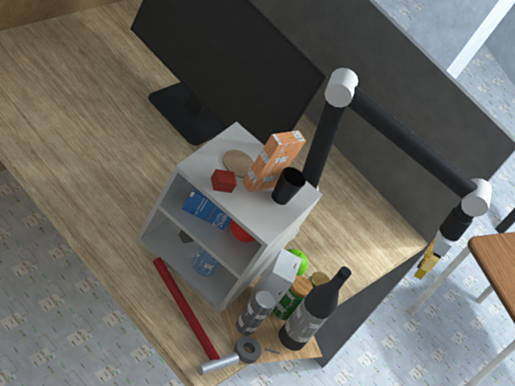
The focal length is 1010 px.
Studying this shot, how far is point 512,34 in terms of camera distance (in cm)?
542.6

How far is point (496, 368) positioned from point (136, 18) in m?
2.01

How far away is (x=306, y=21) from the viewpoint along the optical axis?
314.4 cm

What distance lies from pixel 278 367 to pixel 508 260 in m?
0.93

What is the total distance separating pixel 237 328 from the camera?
2561 mm

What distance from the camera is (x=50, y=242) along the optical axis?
3.44 meters

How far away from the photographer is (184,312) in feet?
8.24

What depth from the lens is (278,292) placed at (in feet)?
8.36

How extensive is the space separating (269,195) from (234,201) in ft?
0.35

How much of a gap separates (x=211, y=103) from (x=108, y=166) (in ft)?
1.26

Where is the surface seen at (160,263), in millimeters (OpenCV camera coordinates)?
(-246, 179, 2572)

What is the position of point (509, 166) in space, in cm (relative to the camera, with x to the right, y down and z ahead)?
(122.3, -12.7, 491.7)

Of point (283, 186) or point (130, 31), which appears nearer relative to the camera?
point (283, 186)

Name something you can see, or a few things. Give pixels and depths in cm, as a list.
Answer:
- cup (288, 185): 243.6 cm
- jar (293, 297): 258.7 cm

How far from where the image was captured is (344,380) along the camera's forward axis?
3.60 metres

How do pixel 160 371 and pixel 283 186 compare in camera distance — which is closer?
pixel 283 186

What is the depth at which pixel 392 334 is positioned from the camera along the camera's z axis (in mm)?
3847

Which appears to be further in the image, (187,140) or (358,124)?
(358,124)
